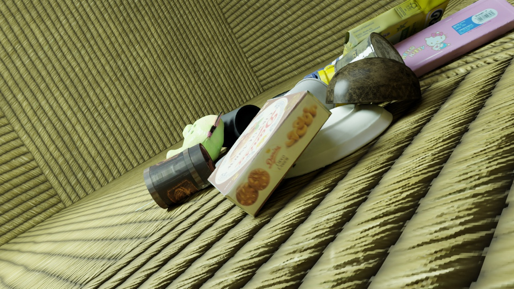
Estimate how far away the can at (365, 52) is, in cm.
58.0
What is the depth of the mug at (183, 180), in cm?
66.8
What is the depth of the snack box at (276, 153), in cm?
45.3
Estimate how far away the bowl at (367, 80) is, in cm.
48.8
